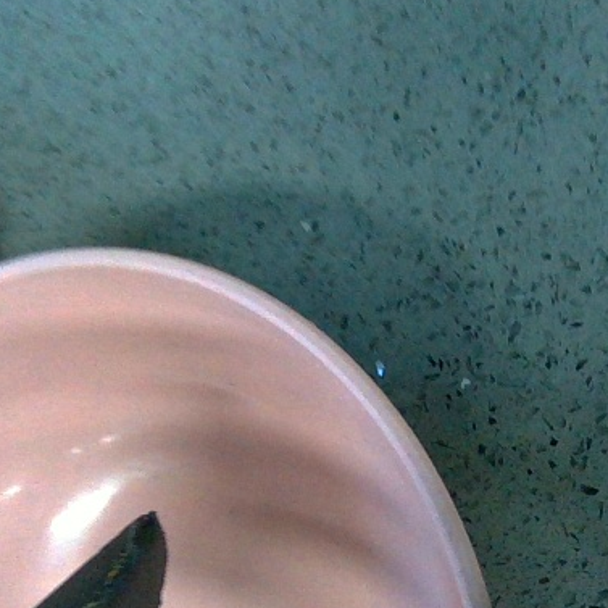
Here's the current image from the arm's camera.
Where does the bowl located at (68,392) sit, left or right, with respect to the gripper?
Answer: Left.
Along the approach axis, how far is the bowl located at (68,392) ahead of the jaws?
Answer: Around 4 centimeters.
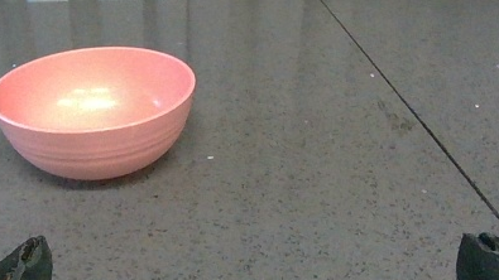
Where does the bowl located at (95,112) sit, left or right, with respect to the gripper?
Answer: Left.
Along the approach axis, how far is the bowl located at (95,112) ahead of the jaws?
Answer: Around 29 centimeters.
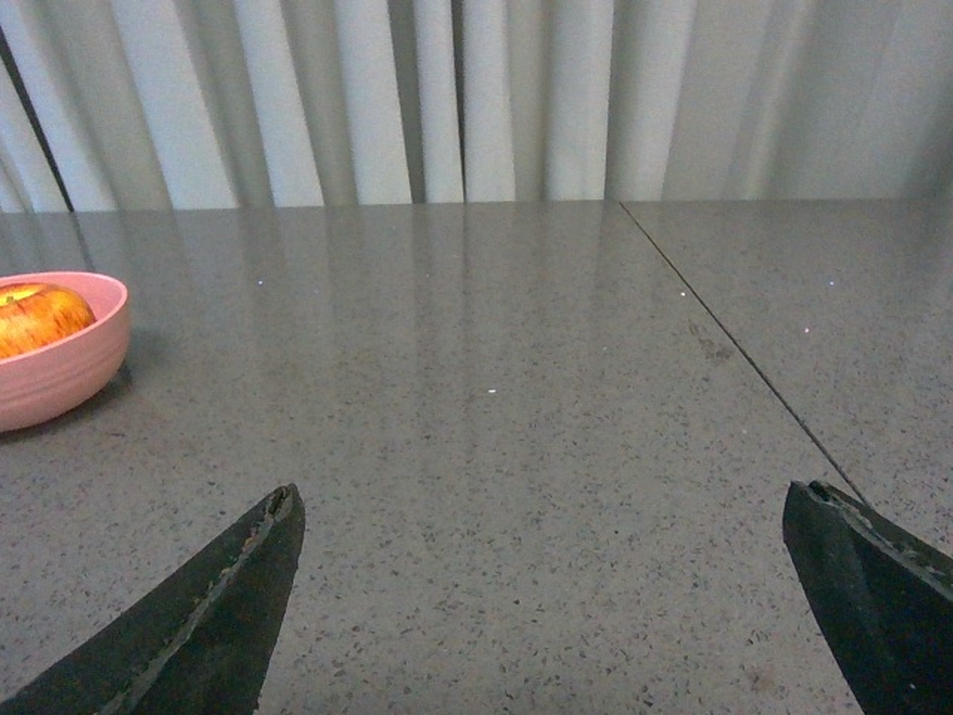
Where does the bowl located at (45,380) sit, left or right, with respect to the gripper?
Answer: Left.
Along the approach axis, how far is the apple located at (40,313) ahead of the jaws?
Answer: Around 23 centimeters.
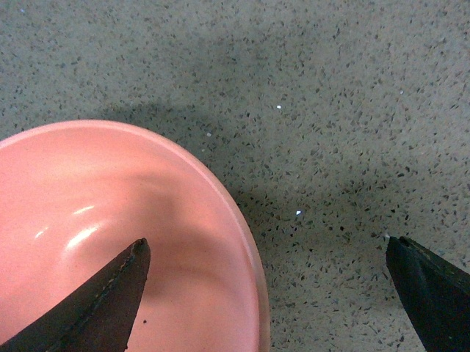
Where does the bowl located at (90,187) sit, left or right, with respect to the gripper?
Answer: Left.
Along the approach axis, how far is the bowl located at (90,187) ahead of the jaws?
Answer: Around 4 centimeters.
